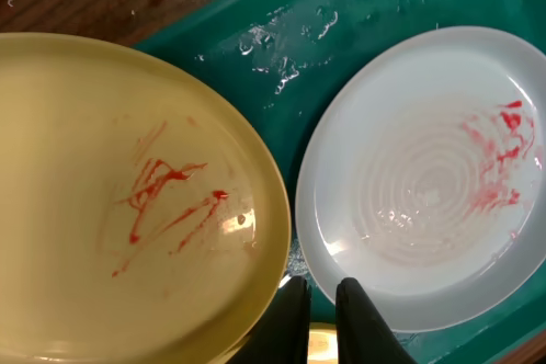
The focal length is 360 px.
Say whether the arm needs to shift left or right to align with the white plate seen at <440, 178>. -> Right.
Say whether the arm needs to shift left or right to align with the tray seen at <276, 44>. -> Left.
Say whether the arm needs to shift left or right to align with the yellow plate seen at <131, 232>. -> Left.
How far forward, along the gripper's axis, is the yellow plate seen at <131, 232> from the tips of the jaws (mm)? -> 76 mm.
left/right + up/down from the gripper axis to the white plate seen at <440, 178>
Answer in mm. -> 73 mm to the right, 32 mm down.
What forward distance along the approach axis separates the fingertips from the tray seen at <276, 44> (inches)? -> 5 in.
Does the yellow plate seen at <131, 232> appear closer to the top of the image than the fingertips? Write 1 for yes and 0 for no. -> 1.
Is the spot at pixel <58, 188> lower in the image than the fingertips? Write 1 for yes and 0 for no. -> 0.
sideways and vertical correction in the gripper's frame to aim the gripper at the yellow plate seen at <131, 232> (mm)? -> 97 mm to the left, 37 mm down.
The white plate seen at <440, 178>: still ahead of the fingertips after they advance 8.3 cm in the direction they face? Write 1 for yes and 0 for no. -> 1
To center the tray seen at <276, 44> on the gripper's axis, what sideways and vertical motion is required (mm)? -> 23 mm to the left, 49 mm up.
